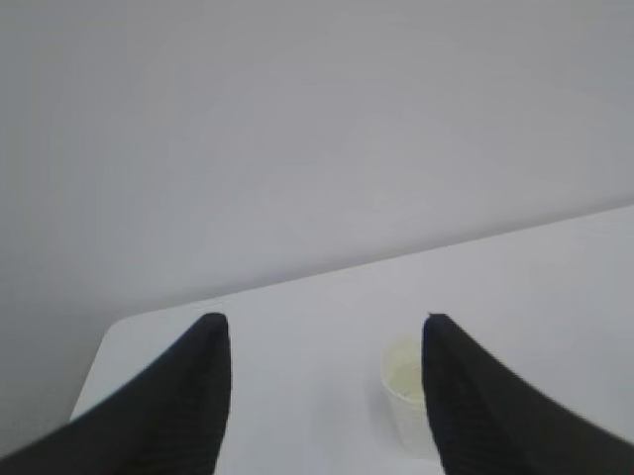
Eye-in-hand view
Question: Distance of the spot at (413, 286) from the lens in cm? Leave out the unit.
Answer: 60.3

Question: Need depth of the spot at (347, 440) from the camera. (in cm) Leave out the unit.
Answer: 44.2

Question: Please tell me the depth of the spot at (333, 361) as seen from the camera. (in cm) Leave out the unit.
Answer: 52.4

Question: Measure the spot at (347, 440) to the spot at (356, 167), straight line. (in cm) Leave out the unit.
Answer: 31.1

Question: Compared with the spot at (42, 293), is the spot at (175, 419) farther from the camera? Return a boolean.
Answer: False

Question: distance camera the spot at (114, 63)
(in cm) Leave out the unit.
Answer: 51.0

